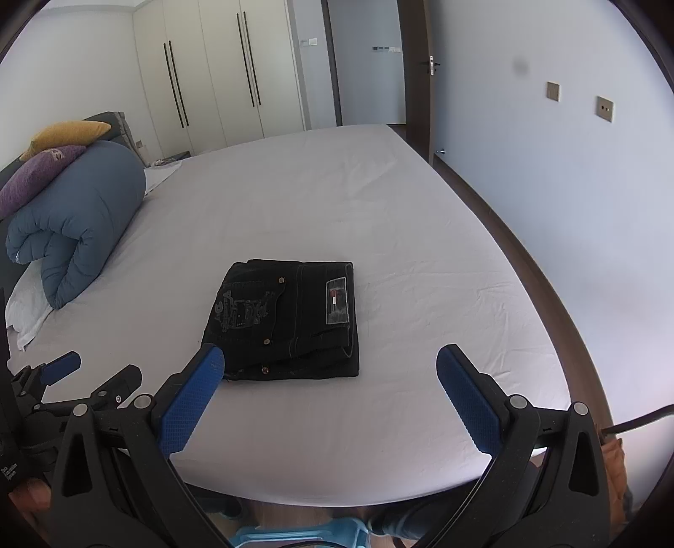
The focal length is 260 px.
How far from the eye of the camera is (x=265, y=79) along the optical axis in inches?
67.91

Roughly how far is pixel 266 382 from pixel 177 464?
21.5 centimetres

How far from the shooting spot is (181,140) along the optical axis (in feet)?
6.851

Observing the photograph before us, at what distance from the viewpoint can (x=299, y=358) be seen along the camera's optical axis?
0.358 meters

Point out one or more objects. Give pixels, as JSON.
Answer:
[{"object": "wall", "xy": [569, 168]}]

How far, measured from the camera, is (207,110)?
1888 millimetres

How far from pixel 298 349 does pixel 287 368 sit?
0.032 m

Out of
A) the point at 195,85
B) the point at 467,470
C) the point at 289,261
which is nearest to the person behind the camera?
the point at 467,470

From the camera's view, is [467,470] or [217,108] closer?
[467,470]

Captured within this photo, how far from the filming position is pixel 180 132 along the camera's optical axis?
203.0cm

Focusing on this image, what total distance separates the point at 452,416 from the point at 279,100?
2485 mm

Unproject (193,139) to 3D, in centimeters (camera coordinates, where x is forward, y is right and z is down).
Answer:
(209.9, -140.8, -141.2)

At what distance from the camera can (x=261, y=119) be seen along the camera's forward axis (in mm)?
2026

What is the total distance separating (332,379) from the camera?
363 mm

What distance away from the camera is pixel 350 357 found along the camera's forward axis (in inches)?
13.76

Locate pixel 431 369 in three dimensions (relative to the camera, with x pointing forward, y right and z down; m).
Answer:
(0.346, 0.150, 0.138)

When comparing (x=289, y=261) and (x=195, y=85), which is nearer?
(x=289, y=261)

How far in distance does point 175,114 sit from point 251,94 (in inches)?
33.84
